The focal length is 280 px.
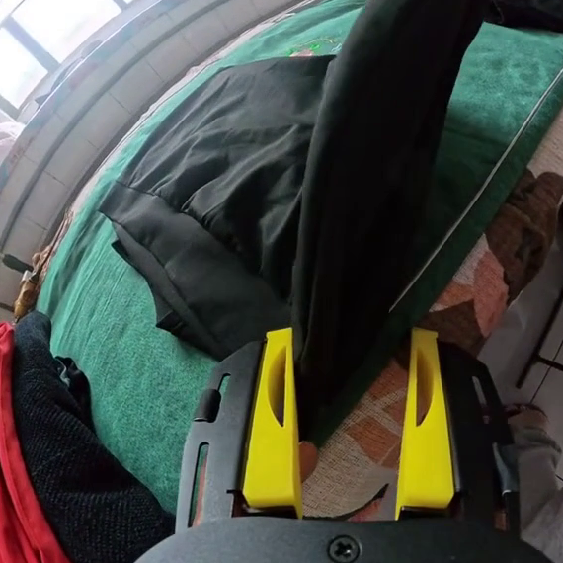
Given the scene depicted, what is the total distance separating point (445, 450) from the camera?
0.183 feet

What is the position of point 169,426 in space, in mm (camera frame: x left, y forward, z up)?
(119, 246, -135)

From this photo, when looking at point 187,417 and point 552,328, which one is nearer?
point 187,417

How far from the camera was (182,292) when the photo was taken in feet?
0.876

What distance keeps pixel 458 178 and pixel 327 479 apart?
27.9 cm

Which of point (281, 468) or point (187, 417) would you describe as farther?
point (187, 417)

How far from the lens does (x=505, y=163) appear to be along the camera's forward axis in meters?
0.196

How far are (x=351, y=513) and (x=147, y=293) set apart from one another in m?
0.330

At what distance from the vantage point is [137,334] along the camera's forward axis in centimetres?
32.0

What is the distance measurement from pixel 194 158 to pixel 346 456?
388 mm

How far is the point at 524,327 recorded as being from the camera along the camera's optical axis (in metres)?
0.392

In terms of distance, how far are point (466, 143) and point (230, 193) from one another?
0.766ft

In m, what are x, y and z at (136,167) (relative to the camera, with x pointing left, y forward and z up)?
(0.285, 0.498, 0.224)

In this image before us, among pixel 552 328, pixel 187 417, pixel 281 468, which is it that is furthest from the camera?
pixel 552 328

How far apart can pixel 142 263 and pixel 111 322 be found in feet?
0.344

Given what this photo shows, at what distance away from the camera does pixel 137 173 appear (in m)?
0.482

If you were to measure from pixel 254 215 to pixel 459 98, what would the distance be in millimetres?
269

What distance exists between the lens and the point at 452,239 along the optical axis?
192 millimetres

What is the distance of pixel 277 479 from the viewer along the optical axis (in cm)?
6.0

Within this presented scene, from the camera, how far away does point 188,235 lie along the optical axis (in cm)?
29.5

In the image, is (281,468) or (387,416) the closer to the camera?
(281,468)

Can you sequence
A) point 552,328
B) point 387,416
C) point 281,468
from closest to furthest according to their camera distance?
point 281,468, point 387,416, point 552,328

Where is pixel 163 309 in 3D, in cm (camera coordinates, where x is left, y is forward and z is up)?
(12.1, 27.6, -2.4)
